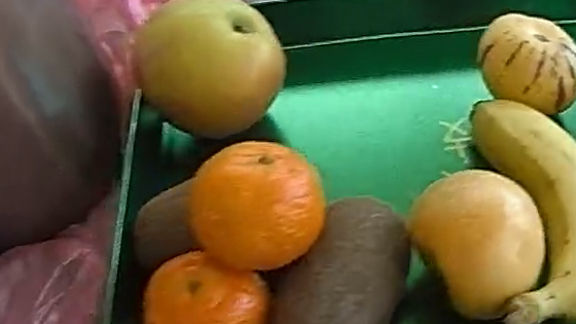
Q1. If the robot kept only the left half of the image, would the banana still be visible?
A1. no

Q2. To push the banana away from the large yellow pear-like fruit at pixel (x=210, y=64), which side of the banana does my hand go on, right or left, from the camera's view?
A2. left

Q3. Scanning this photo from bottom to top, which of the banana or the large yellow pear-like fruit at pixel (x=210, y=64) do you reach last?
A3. the large yellow pear-like fruit

